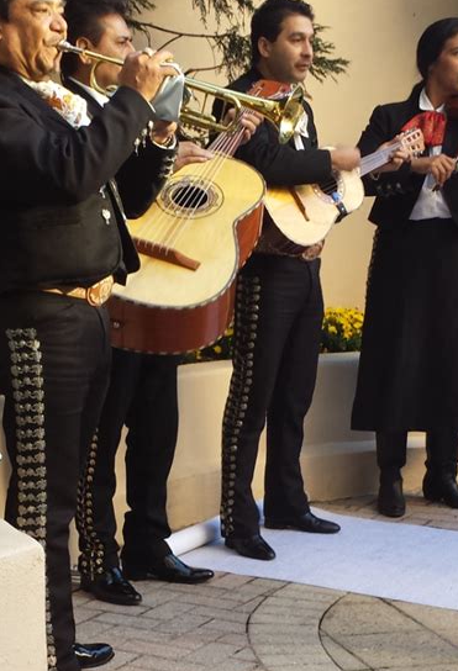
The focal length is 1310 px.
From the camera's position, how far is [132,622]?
4391 mm

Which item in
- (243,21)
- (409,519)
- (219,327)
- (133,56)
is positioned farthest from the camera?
(243,21)

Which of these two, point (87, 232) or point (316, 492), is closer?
point (87, 232)

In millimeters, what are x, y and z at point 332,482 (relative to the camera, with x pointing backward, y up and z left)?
(-6074, -683, -480)

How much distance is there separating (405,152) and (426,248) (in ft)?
1.71

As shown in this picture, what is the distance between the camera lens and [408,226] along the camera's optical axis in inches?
224

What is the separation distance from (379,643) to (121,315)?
1.35 metres

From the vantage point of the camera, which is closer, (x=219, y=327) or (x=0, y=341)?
(x=0, y=341)

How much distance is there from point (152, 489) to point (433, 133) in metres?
2.01

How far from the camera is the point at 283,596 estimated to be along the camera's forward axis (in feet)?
15.3

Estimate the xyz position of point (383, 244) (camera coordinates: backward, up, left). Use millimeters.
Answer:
(-5767, 399, -678)

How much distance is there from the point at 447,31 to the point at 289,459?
1959 millimetres

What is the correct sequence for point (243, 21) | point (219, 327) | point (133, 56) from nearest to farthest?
point (133, 56)
point (219, 327)
point (243, 21)

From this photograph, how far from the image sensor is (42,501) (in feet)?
11.4

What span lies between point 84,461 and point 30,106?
101cm

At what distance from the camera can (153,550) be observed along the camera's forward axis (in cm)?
480

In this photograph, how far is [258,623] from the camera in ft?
14.4

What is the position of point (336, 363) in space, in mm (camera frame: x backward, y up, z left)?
(-6089, -129, -498)

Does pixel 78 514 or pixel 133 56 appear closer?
pixel 133 56

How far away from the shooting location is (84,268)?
3388 millimetres

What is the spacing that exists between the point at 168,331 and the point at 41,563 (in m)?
1.58

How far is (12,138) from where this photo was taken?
3183 mm

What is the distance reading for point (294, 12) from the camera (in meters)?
5.13
